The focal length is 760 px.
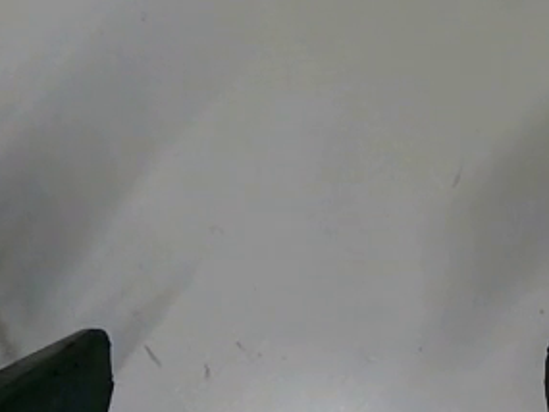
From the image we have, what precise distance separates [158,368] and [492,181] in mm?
174

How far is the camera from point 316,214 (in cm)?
34.2

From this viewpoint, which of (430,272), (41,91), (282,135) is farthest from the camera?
(41,91)

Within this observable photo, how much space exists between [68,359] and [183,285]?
0.23 meters

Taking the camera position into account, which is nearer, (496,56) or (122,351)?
(496,56)

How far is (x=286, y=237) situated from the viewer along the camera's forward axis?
34.5cm

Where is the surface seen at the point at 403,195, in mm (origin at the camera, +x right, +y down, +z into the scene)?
(57, -5, 330)

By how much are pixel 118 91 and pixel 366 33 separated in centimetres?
12.4

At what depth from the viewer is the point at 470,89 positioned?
328 mm

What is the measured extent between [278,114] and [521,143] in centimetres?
11.0

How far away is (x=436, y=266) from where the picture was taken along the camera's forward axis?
0.32 m

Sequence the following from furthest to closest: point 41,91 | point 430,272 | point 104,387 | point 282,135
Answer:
point 41,91
point 282,135
point 430,272
point 104,387

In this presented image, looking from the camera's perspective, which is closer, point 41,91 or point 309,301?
point 309,301

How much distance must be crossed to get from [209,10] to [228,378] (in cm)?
17.4

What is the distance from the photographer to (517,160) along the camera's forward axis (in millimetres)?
317

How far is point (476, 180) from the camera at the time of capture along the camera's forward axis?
321mm

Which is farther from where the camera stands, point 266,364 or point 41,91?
point 41,91

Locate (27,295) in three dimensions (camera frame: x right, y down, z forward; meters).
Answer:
(-0.120, 0.044, 0.382)

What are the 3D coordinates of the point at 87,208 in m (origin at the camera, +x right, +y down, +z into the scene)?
(-0.089, 0.002, 0.378)

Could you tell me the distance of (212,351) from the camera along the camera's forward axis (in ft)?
1.14

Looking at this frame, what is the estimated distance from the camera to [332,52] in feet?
1.15

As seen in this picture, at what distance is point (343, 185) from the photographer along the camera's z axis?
33.9 centimetres
